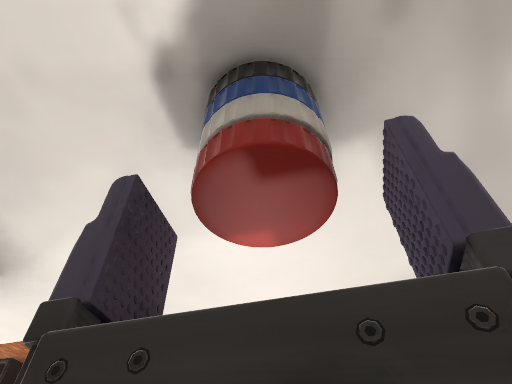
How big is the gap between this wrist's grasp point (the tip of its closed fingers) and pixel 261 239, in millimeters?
23

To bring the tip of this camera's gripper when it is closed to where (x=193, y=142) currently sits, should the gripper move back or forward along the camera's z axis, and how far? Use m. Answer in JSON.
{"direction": "forward", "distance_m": 0.047}

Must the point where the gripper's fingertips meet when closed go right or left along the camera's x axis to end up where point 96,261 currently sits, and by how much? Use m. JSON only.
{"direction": "left", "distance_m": 0.049}

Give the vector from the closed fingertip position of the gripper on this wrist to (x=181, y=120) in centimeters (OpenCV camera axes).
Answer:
(-4.1, -3.3, 3.8)

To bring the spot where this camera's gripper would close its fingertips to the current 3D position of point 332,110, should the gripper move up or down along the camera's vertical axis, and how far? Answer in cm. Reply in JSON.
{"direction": "up", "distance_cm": 3.8}

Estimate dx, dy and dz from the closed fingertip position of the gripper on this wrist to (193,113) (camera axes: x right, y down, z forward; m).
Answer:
(-0.034, -0.036, 0.035)

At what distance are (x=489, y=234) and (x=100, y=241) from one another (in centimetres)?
10.0

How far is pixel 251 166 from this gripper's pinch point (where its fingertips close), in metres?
0.020

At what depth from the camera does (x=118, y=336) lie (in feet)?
0.229

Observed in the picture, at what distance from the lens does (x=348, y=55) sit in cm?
14.9

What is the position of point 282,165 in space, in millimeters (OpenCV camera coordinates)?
(9, -9, 113)

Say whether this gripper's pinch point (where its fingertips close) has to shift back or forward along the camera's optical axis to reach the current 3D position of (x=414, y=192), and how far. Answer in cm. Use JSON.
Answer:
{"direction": "back", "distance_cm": 3.7}

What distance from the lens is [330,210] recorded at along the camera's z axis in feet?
0.420

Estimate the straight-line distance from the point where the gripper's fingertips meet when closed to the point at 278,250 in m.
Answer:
0.120

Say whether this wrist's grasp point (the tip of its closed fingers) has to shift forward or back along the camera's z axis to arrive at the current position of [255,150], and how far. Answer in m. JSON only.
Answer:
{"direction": "back", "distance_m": 0.023}

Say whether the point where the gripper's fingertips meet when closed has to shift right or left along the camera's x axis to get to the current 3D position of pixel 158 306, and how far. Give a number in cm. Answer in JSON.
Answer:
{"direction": "left", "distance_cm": 3.8}

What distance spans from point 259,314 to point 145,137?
0.441ft

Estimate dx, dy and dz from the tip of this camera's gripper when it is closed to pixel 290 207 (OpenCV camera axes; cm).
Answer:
(0.9, 0.8, -0.5)

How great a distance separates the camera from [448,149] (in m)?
0.184

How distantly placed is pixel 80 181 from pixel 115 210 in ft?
0.326
